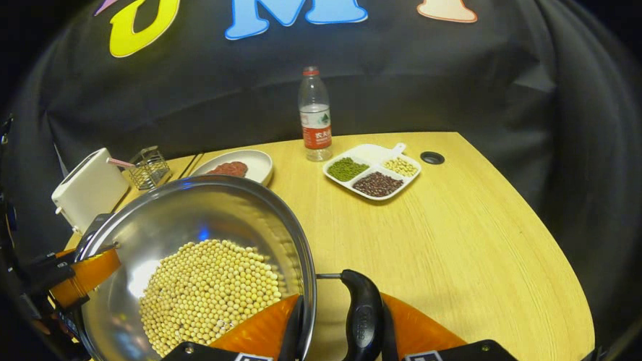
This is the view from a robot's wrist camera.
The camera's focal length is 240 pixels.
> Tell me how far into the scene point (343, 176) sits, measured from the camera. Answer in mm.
around 416mm
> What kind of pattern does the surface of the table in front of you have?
The tabletop has a light wood-grain pattern.
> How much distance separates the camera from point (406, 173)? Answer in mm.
around 404mm
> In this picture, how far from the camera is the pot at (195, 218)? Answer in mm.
around 238mm
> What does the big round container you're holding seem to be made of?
Shiny metal, likely stainless steel
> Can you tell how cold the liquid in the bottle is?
No, I can't tell the temperature of the bottle's contents from a photo.
